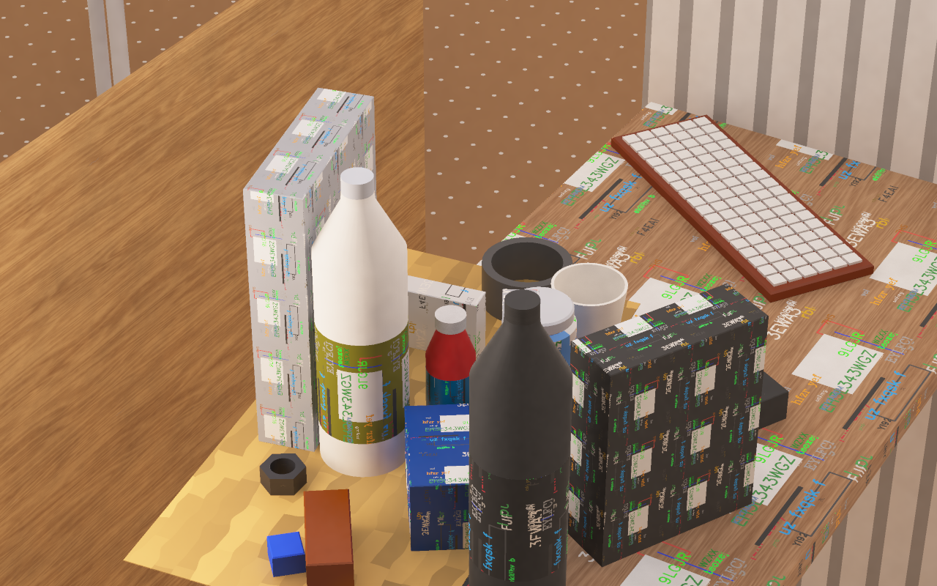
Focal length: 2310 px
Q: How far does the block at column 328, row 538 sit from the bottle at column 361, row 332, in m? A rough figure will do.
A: It comes to 0.2 meters.
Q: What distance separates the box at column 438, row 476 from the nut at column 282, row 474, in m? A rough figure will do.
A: Somewhere around 0.2 meters.
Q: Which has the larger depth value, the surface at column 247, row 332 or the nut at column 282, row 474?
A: My answer is the surface at column 247, row 332.
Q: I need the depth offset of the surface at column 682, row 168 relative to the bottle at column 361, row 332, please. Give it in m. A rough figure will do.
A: Depth difference is 0.5 meters.
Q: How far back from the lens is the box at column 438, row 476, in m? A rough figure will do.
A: Around 2.1 meters.
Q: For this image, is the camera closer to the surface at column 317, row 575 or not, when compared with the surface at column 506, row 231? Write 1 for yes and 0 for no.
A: 1
